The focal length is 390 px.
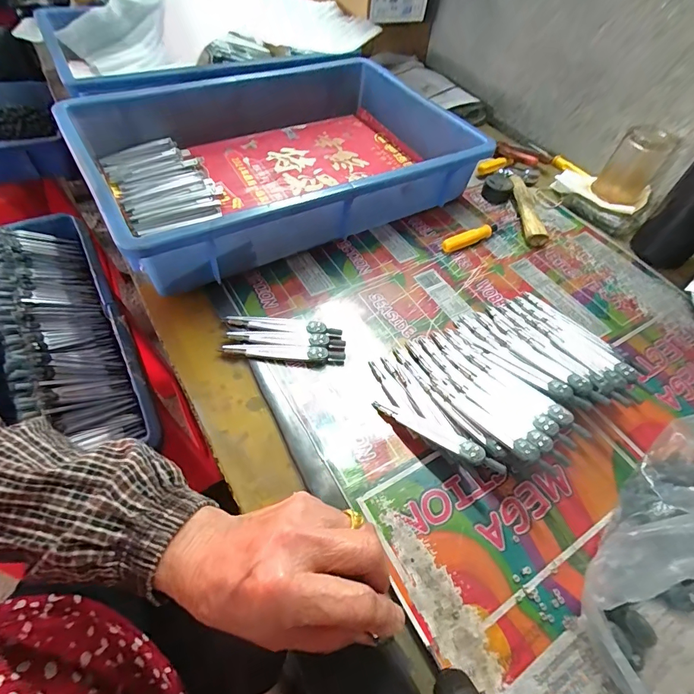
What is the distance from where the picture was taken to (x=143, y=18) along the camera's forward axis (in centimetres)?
63.2

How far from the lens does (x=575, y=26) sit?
0.53 m

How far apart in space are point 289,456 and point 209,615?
0.381ft

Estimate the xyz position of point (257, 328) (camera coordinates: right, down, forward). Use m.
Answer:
(-0.084, -0.018, 0.369)

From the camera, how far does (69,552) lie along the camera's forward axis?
21.4 cm

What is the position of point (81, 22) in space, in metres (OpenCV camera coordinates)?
(-0.419, -0.511, 0.621)

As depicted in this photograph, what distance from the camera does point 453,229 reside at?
0.49 metres

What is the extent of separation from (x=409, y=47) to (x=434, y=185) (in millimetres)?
384

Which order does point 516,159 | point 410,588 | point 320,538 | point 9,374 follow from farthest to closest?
point 516,159 → point 9,374 → point 410,588 → point 320,538

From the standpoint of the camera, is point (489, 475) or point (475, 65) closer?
point (489, 475)

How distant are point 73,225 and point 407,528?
65.6cm

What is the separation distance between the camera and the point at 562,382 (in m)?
0.32

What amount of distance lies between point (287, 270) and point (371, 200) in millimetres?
117

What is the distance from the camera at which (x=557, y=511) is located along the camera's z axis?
0.981 feet

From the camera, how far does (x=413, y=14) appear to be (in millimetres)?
651

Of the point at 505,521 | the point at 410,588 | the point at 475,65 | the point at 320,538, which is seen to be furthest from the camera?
the point at 475,65

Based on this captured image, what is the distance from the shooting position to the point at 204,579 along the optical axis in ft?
0.69

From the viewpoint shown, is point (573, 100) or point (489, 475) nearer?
point (489, 475)

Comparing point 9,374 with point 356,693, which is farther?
point 9,374

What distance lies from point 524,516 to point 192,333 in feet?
1.05

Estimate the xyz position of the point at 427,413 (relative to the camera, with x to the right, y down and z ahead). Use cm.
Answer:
(6.6, 5.4, 32.1)

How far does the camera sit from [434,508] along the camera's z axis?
0.954 ft

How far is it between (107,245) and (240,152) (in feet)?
3.77
